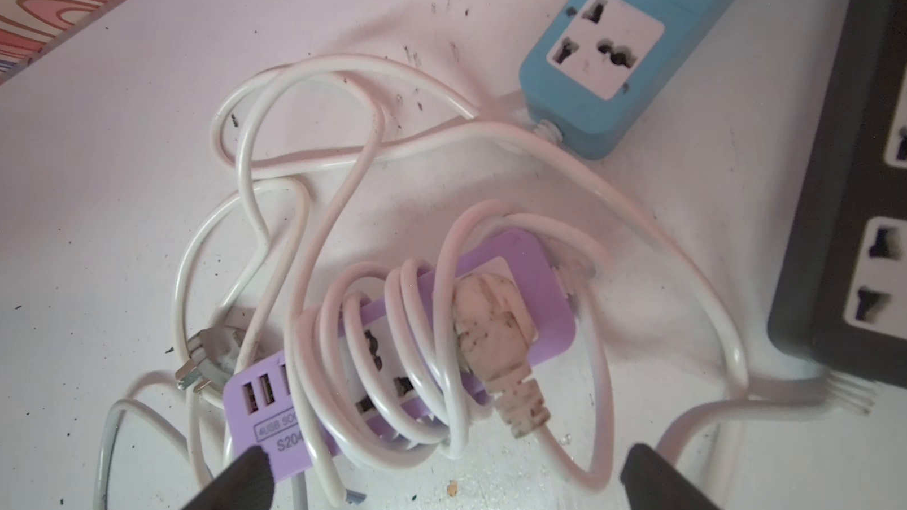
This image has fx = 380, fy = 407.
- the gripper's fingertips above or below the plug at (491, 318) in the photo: below
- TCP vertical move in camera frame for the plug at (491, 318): up
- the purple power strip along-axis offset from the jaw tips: 0.060 m
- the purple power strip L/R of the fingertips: left
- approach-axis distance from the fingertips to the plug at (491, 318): 0.040 m
